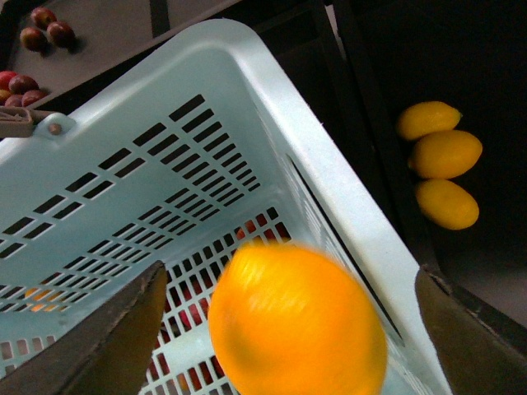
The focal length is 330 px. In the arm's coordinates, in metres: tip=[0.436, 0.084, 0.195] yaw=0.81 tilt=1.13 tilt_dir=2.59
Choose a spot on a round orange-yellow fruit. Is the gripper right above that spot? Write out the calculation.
Round orange-yellow fruit: pixel (296, 324)
Spot straight below the gripper: (323, 307)
Gap right in the image ≈ -0.010 m
Gap up in the image ≈ -0.007 m
Image right, in the arm's axes = (cos(yaw), sin(yaw)) = (cos(0.81), sin(0.81)) = (0.689, 0.724)
Image up, in the arm's axes = (-sin(yaw), cos(yaw)) = (-0.724, 0.689)
Move = gap right * image right + gap up * image up = -0.010 * (0.689, 0.724) + (-0.007) * (-0.724, 0.689) = (-0.002, -0.012) m
Goal = tip + move = (0.436, 0.084) + (-0.002, -0.012) = (0.434, 0.072) m
Length of the move = sqrt((-0.002)^2 + (-0.012)^2) = 0.012 m
Lined up (within 0.02 m)? 0.012 < 0.02, so yes
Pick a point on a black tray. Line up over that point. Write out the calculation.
Black tray: pixel (494, 255)
Spot straight below the gripper: (323, 307)
Gap right in the image ≈ 0.143 m
Gap up in the image ≈ 0.127 m
Image right, in the arm's axes = (cos(yaw), sin(yaw)) = (cos(0.81), sin(0.81)) = (0.689, 0.724)
Image up, in the arm's axes = (-sin(yaw), cos(yaw)) = (-0.724, 0.689)
Move = gap right * image right + gap up * image up = 0.143 * (0.689, 0.724) + 0.127 * (-0.724, 0.689) = (0.007, 0.191) m
Goal = tip + move = (0.436, 0.084) + (0.007, 0.191) = (0.443, 0.275) m
Length of the move = sqrt(0.007^2 + 0.191^2) = 0.191 m
Lined up already (within 0.02 m)? 0.191 >= 0.02, so no
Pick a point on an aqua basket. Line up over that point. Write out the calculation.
Aqua basket: pixel (330, 173)
Spot straight below the gripper: (323, 307)
Gap right in the image ≈ 0.013 m
Gap up in the image ≈ 0.049 m
Image right, in the arm's axes = (cos(yaw), sin(yaw)) = (cos(0.81), sin(0.81)) = (0.689, 0.724)
Image up, in the arm's axes = (-sin(yaw), cos(yaw)) = (-0.724, 0.689)
Move = gap right * image right + gap up * image up = 0.013 * (0.689, 0.724) + 0.049 * (-0.724, 0.689) = (-0.027, 0.043) m
Goal = tip + move = (0.436, 0.084) + (-0.027, 0.043) = (0.409, 0.127) m
Length of the move = sqrt((-0.027)^2 + 0.043^2) = 0.051 m
Lined up already (within 0.02 m)? 0.051 >= 0.02, so no
